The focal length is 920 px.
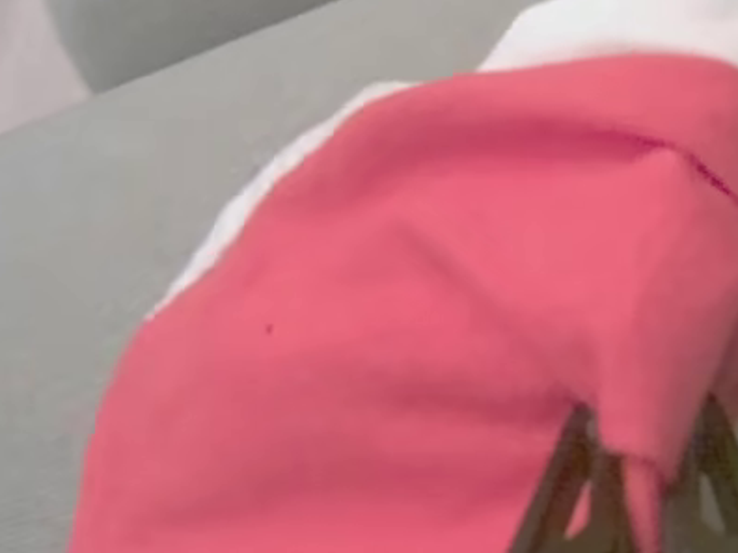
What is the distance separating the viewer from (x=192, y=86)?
13.96 inches

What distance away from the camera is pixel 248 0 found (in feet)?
1.79

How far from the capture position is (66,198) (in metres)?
0.35

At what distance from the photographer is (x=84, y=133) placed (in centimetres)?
37.2
